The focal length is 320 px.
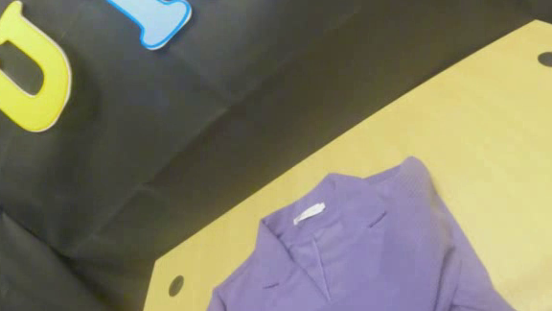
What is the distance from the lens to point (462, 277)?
21.3 cm

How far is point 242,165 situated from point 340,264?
0.33 meters

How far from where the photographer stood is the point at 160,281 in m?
0.65

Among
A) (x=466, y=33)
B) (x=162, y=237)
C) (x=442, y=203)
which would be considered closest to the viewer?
(x=442, y=203)

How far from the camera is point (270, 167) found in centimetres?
61.7

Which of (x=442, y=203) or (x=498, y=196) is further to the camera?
(x=442, y=203)

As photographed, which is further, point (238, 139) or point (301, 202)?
point (238, 139)

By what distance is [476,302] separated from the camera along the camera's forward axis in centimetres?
18.8

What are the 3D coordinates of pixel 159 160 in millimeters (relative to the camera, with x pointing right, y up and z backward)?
(-239, -6, -606)

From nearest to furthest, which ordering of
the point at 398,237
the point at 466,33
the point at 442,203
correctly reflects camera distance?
the point at 398,237, the point at 442,203, the point at 466,33

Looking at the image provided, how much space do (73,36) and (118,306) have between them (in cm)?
101.8

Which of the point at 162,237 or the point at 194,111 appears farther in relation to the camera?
the point at 162,237

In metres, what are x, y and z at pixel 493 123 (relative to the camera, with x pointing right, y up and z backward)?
(0.292, 0.066, -0.343)

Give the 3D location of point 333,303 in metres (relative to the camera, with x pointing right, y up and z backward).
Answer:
(0.067, -0.186, -0.305)

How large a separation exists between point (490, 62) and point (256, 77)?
16.74 inches

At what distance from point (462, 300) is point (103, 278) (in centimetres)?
100.9

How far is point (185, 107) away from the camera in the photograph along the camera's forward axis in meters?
0.54

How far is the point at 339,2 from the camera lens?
0.44 m

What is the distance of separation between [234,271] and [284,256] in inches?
4.50

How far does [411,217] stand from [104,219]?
0.73 meters

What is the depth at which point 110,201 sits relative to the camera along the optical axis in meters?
0.66

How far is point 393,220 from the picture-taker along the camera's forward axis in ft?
0.89

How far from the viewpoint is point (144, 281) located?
831mm
